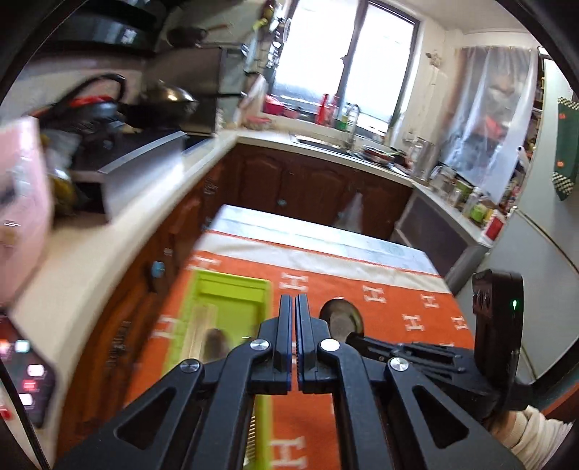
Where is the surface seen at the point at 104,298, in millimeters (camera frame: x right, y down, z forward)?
(-245, 70, 214)

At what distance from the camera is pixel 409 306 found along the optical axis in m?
0.435

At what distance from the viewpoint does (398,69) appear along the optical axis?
1276mm

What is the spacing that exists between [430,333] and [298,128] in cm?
157.4

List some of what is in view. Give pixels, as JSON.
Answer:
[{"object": "white counter", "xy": [90, 260]}]

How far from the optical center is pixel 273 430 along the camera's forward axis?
0.656 feet

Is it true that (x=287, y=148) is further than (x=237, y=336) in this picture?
Yes

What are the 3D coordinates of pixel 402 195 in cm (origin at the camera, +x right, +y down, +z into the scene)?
(72.2, -32.0, 125.4)

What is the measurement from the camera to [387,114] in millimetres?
1526

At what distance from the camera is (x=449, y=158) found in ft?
3.885

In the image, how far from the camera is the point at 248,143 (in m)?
1.066

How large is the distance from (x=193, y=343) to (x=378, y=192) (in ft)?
4.187

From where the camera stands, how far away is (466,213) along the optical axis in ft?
3.091

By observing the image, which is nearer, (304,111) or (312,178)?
(312,178)

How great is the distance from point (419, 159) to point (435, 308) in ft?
3.796

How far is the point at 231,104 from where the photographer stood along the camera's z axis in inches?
42.19

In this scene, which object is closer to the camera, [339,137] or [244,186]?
[244,186]

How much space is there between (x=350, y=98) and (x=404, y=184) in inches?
34.81
